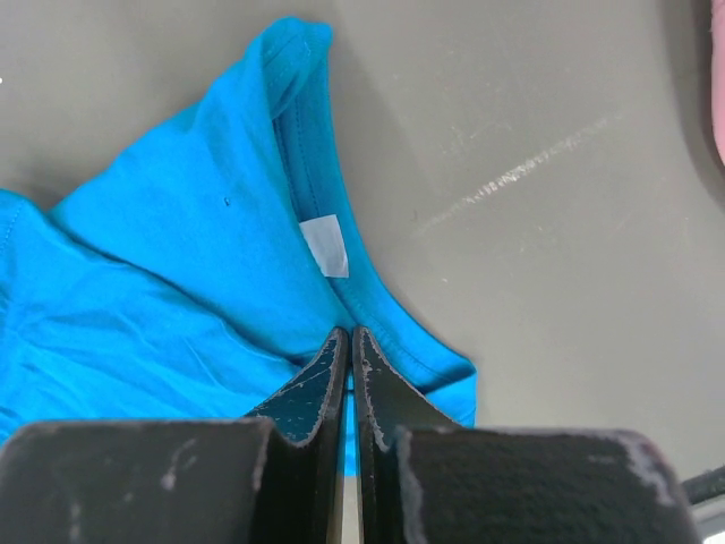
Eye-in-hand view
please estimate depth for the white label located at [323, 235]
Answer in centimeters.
Somewhere near 18.5 cm.
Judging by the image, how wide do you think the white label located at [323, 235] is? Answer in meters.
Around 0.014 m across.
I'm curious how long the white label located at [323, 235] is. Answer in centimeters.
Roughly 2.6 cm.
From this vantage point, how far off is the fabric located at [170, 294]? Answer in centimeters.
Around 19.0 cm.
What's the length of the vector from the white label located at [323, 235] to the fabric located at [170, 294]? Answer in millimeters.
Roughly 71 mm in a straight line.
